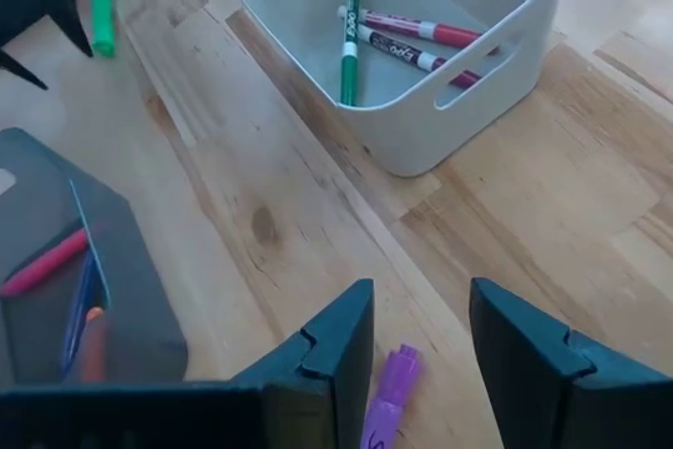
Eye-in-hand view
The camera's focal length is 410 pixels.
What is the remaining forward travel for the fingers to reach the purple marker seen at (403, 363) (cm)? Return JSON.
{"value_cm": 7.4}
